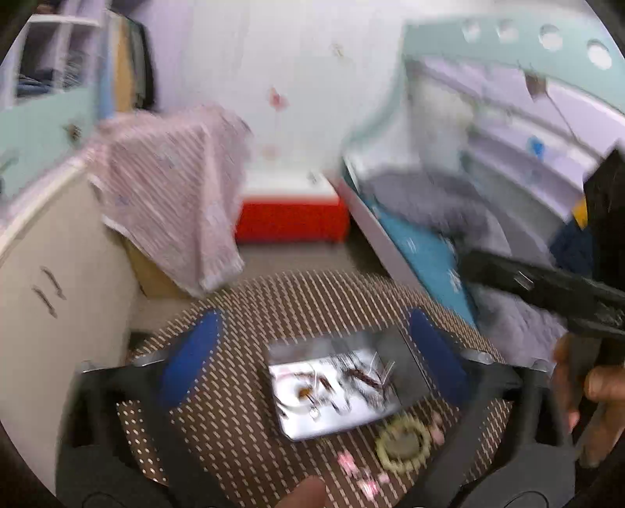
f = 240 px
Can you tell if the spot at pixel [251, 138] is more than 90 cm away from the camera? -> Yes.
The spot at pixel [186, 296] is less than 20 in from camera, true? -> No.
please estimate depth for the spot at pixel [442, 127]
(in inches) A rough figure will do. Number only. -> 62
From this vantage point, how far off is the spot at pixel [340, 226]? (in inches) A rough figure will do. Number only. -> 59
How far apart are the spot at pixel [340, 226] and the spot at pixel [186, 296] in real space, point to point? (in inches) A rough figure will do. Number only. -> 39
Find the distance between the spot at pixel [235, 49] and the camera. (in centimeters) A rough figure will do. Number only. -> 99
